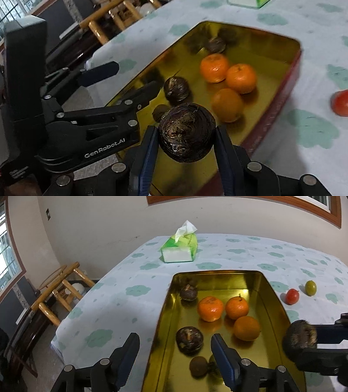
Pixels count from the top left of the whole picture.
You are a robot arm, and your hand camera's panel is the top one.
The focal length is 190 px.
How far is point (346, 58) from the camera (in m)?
0.210
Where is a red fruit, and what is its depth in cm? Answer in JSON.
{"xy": [345, 103], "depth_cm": 15.1}
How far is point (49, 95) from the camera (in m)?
0.150
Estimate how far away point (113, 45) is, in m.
0.493
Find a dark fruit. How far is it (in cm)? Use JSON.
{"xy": [187, 133], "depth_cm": 10.6}
